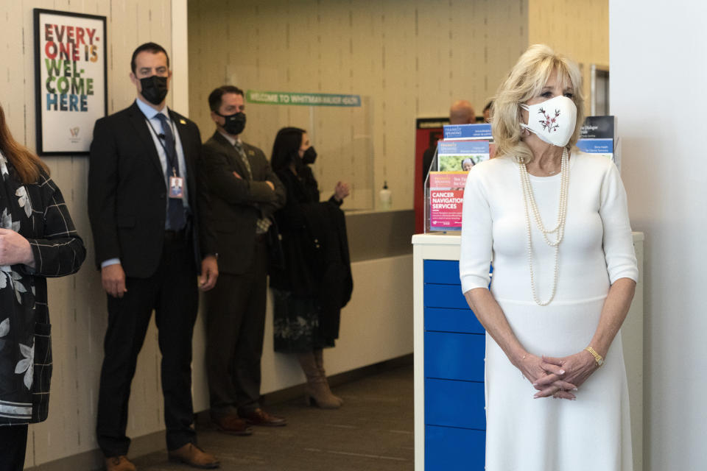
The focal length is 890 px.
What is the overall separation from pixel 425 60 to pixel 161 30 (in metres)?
3.86

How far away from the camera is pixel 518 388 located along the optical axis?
2275 millimetres

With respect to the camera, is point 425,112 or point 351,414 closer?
point 351,414

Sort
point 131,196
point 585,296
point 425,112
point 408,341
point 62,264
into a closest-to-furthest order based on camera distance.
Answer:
1. point 585,296
2. point 62,264
3. point 131,196
4. point 408,341
5. point 425,112

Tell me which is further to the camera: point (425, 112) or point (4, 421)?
point (425, 112)

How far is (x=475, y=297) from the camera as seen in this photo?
7.58 feet

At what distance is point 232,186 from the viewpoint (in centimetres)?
477

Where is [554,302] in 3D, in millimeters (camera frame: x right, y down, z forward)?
(501, 166, 2234)

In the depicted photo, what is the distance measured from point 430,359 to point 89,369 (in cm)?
189

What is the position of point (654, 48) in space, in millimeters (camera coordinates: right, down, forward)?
(1097, -683, 3262)

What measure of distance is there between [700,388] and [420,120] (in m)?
5.16

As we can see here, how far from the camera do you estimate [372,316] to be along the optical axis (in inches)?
245

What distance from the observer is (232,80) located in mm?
6551

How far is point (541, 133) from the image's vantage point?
7.61ft

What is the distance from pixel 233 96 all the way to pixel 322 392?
1.89 m

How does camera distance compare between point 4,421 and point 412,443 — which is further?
point 412,443

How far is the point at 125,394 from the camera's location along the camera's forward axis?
13.6ft

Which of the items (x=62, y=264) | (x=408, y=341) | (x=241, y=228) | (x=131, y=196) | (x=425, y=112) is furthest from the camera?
(x=425, y=112)

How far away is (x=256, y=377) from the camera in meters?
5.11

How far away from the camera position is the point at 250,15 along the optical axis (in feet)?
24.1

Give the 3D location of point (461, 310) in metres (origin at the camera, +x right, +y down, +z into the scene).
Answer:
(0.38, 0.26, 3.11)

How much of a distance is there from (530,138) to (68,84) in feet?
8.26

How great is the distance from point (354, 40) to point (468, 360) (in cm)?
538
